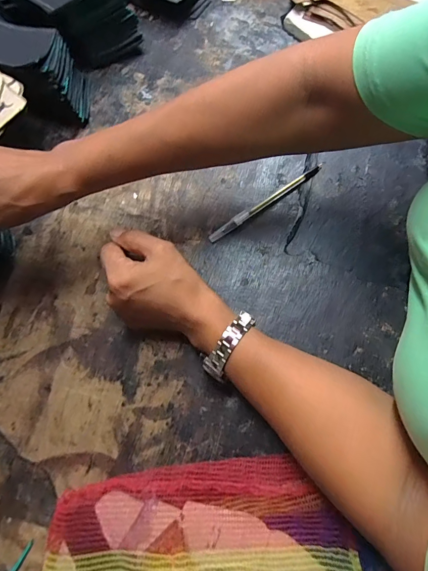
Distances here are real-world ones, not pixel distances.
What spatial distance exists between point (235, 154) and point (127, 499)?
0.295 metres

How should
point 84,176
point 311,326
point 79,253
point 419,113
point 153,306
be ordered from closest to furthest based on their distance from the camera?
point 419,113 < point 84,176 < point 153,306 < point 311,326 < point 79,253

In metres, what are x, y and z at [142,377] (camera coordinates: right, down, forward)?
(-0.064, 0.081, 0.352)

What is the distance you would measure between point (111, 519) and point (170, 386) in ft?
0.327

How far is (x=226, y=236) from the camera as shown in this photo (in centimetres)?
36.8

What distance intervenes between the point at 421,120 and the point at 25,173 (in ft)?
0.968

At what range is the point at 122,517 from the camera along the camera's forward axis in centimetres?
31.7

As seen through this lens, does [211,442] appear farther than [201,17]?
No

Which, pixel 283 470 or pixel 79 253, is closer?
pixel 283 470

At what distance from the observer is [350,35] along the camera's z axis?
0.187 m

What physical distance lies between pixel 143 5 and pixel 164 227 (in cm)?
37.8

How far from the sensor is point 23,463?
355mm

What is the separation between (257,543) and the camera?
30.0cm

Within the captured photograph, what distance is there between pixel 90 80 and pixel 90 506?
48.4cm

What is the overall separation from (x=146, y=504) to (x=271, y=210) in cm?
28.8

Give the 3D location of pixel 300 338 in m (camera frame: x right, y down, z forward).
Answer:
(0.088, 0.048, 0.332)

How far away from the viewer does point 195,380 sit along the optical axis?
1.124 feet

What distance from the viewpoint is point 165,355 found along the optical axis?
0.352 meters

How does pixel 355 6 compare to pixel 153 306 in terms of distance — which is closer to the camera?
pixel 153 306

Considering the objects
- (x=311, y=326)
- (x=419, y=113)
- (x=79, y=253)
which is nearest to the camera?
(x=419, y=113)

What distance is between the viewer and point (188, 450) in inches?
13.00

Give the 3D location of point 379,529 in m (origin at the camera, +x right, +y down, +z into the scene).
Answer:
(0.112, 0.156, 0.239)

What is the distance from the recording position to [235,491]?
0.309 meters
